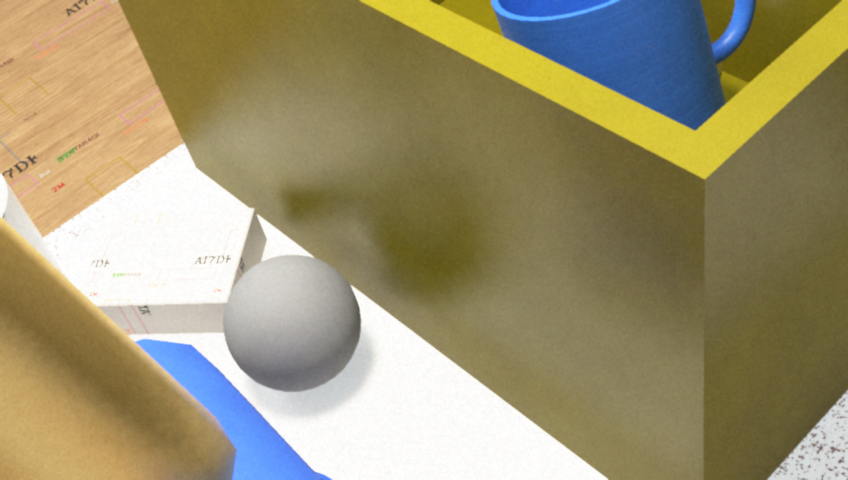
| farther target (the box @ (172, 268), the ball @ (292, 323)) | the box |
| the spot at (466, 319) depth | 50.0 centimeters |
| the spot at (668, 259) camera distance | 34.1 centimeters |
